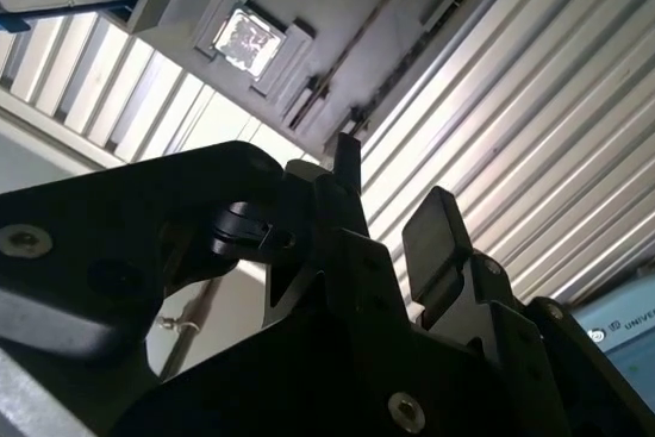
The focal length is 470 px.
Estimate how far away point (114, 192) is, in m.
0.082
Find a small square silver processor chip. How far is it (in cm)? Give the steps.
Pixel: (249, 42)
Edge pixels: (223, 25), (271, 58)
Span in pixels = sqrt((271 - 223)^2 + (58 - 25)^2) = 58 px
True span ≈ 3.6 cm
Distance from the camera = focal length * true span / span in pixels = 470 * 3.6 / 58 = 29.2 cm
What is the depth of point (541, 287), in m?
0.418
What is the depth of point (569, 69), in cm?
32.8
